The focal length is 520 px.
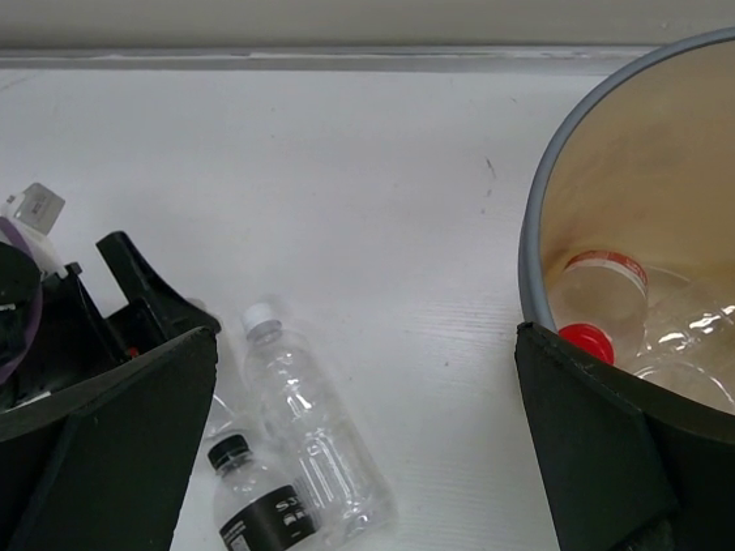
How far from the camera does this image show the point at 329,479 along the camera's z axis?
0.40m

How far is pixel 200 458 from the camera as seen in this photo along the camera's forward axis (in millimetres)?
464

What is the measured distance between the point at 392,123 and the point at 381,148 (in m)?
0.03

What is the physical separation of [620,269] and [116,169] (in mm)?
541

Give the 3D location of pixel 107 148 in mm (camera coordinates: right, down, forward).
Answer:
(-307, -151, 614)

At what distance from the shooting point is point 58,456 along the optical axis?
0.259ft

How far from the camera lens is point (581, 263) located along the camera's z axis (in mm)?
349

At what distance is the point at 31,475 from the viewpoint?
0.241 feet

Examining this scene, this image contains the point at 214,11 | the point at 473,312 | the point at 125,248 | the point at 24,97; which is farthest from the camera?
the point at 24,97

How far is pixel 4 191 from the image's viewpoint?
61.6cm

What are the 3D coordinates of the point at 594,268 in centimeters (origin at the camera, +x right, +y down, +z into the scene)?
(14.9, -0.5, 33.4)

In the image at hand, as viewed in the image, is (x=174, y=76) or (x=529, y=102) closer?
(x=529, y=102)

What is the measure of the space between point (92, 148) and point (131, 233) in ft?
0.46

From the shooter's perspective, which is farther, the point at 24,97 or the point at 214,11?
the point at 24,97

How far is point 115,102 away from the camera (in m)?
0.64

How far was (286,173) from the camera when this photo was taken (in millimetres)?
555

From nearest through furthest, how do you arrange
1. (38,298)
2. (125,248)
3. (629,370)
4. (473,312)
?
(38,298), (125,248), (629,370), (473,312)

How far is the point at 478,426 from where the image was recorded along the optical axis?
1.414ft

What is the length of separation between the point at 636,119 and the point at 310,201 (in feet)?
1.10

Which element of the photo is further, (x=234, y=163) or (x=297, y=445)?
(x=234, y=163)

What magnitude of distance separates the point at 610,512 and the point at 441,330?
0.38 metres

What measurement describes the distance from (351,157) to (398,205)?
79 millimetres

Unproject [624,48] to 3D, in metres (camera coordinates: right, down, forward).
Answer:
(0.281, -0.248, 0.548)
